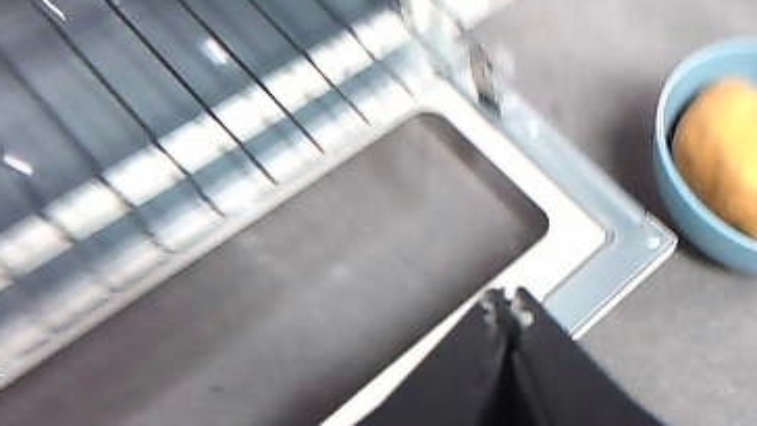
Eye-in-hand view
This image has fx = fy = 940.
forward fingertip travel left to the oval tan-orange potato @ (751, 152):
29.7 centimeters
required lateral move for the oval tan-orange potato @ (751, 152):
Right
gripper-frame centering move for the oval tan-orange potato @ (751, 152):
Right 11.2 centimeters, down 9.1 centimeters
